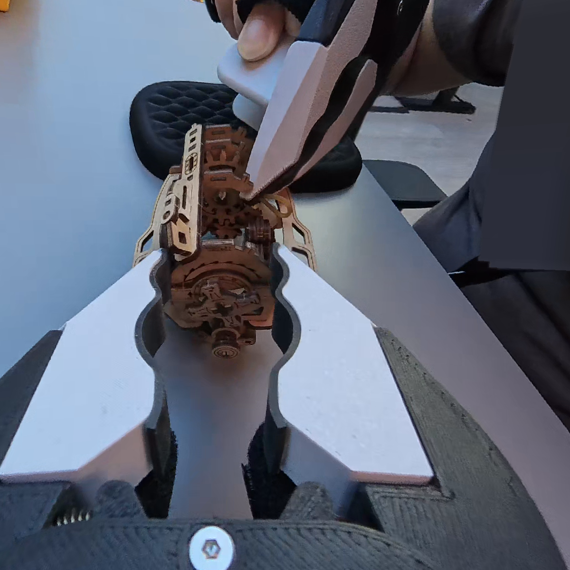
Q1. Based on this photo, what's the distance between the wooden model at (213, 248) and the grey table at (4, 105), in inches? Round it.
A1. around 10 in

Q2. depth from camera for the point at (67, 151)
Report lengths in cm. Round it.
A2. around 24 cm

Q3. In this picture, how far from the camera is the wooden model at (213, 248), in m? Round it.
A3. around 0.13 m

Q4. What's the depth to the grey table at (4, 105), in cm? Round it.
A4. around 25 cm

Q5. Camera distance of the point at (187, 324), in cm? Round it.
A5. around 16 cm

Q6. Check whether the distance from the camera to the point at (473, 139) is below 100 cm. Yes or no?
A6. no

